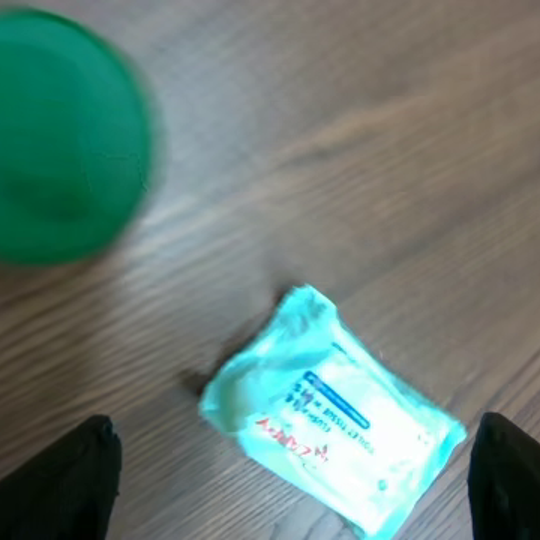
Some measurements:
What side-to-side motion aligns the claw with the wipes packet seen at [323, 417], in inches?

The lateral shift required before the jaws line up with the wipes packet seen at [323, 417] is 1.0 inches to the right.

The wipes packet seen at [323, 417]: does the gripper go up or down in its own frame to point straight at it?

In the gripper's frame, pointing straight at the wipes packet seen at [323, 417] requires the gripper to move down.

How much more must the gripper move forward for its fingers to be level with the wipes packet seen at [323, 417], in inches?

Along the tool axis, the wipes packet seen at [323, 417] sits beyond the tool tip by 3.9 inches.

